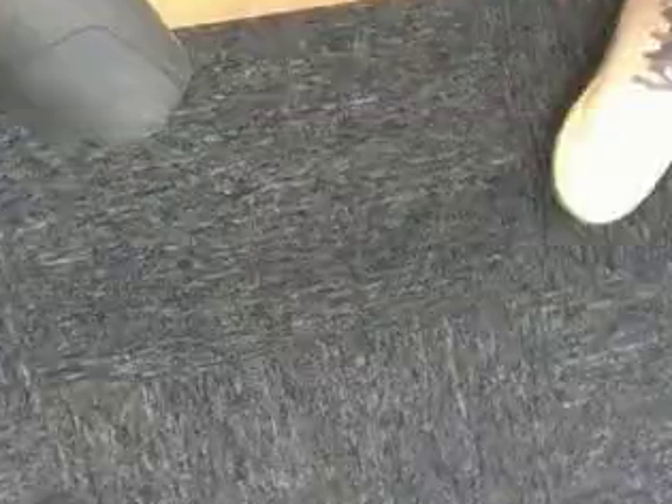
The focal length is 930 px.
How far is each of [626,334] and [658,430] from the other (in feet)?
0.362

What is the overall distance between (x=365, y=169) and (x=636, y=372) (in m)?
0.367

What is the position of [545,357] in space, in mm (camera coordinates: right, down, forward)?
(212, 112, 998)

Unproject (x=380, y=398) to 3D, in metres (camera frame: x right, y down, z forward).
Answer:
(0.042, 0.148, 0.937)

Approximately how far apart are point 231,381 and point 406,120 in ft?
1.038

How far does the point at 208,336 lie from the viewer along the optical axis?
882mm

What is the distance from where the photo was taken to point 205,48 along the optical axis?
2.943 ft

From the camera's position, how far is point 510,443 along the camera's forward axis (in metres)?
0.980

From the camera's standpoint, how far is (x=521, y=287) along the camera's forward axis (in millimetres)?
994

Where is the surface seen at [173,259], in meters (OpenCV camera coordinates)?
(-0.157, 0.007, 0.877)

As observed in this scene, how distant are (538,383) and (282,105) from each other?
1.281ft

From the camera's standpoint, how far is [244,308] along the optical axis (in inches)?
35.27

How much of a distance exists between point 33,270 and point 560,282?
541mm

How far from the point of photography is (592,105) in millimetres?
966

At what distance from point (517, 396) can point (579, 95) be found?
322 mm

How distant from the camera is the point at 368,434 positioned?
930 millimetres

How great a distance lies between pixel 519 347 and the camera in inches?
38.96

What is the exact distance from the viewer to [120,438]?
33.47 inches
